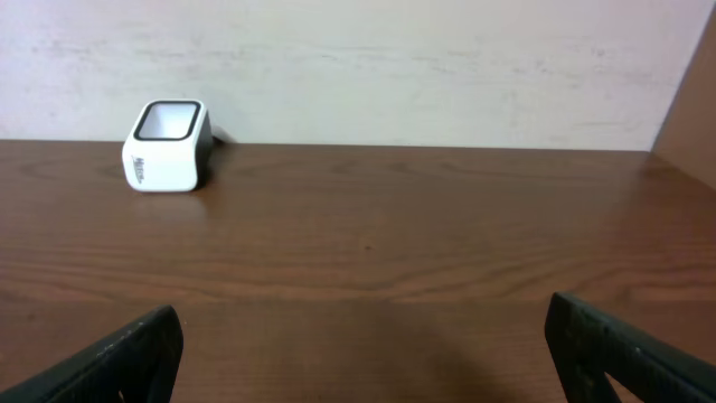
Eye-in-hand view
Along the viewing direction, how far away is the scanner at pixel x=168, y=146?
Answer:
around 16.8 in
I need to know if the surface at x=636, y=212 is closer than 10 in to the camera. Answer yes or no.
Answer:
no
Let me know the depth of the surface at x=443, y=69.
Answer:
around 21.2 in
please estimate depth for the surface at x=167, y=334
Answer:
around 3.5 in
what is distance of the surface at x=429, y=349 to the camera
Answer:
around 11.0 in
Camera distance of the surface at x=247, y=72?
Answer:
around 21.0 in
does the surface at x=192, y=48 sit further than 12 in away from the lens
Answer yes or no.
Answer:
yes
